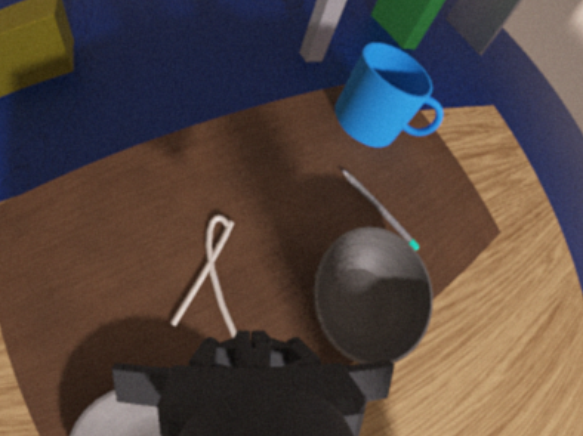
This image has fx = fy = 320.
Camera distance of the bowl at (373, 296)? Roughly is fine.
The bowl at (373, 296) sits about 304 millimeters away.
Depth check: which is nearer the camera, point (62, 300) or the mug at (381, 102)?
Should be point (62, 300).
what is distance of the pen at (382, 210) to the camera
Roughly is fine.
That's 344 millimeters.
Would you say point (190, 189) is behind point (129, 86), depth-wise, from the camera's view?
no
What is the depth value of point (68, 14)? Roughly is fine.
Around 1285 millimeters.
How far away does point (241, 184) sit from the point where this was shot? Roughly is fine.
Point (241, 184) sits about 316 millimeters away.
Report the depth value at point (267, 203). Roughly is fine.
Roughly 315 millimeters.
the depth at point (487, 408)? Roughly is fine.
About 296 millimeters.
